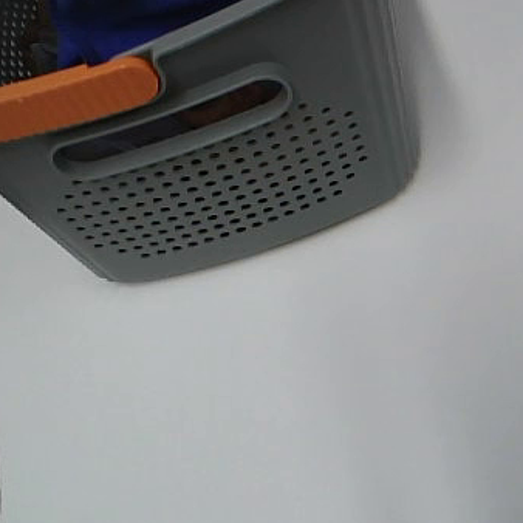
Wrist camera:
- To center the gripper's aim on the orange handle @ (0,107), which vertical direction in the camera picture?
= up
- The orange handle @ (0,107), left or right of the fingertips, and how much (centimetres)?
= 12.1 left
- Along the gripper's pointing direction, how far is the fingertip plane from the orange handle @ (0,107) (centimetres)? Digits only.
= 23.0
